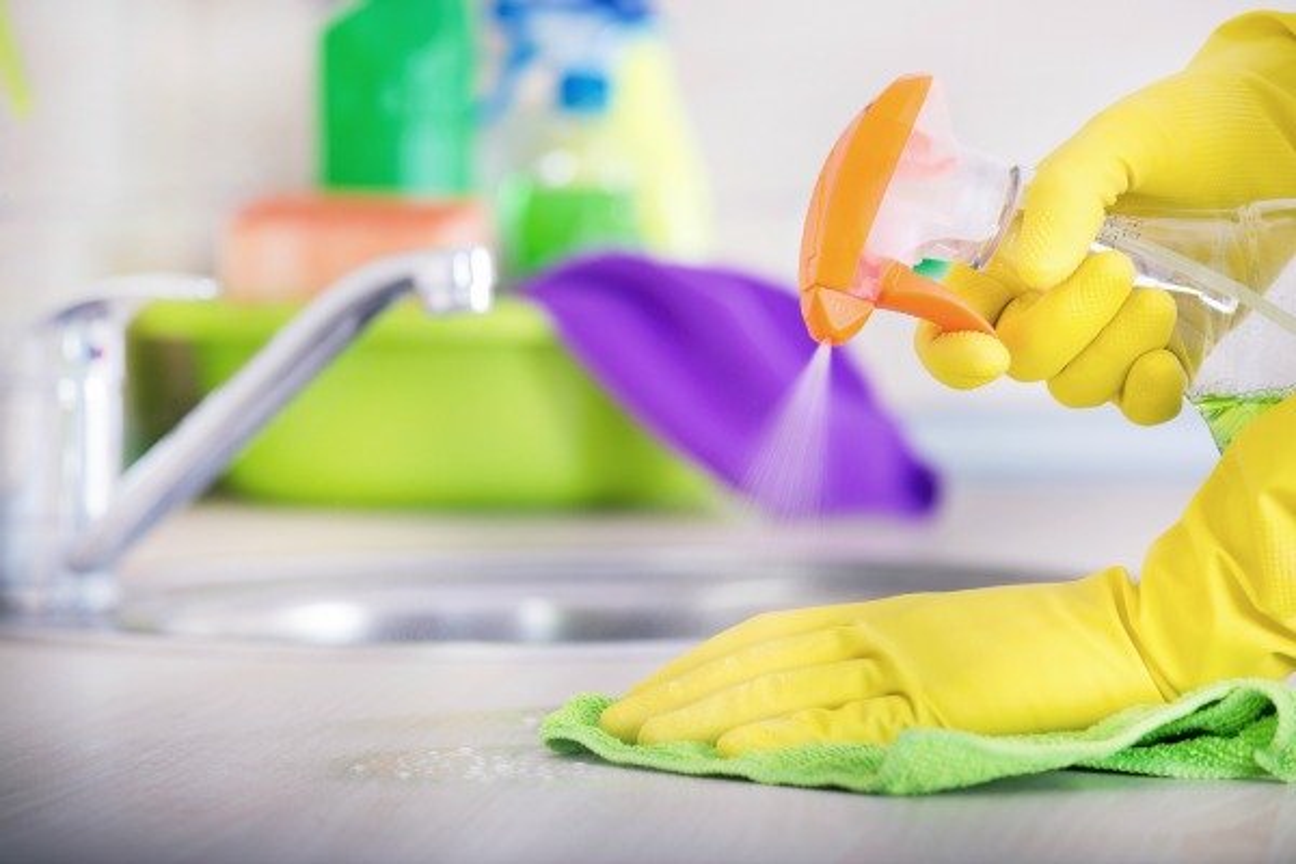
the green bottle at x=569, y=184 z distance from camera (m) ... 2.03
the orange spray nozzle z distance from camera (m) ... 1.10
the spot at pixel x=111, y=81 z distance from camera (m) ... 2.00
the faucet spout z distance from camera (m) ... 1.44
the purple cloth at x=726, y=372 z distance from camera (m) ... 1.81
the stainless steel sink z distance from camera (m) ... 1.66
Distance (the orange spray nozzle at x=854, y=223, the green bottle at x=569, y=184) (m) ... 0.94
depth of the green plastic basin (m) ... 1.88
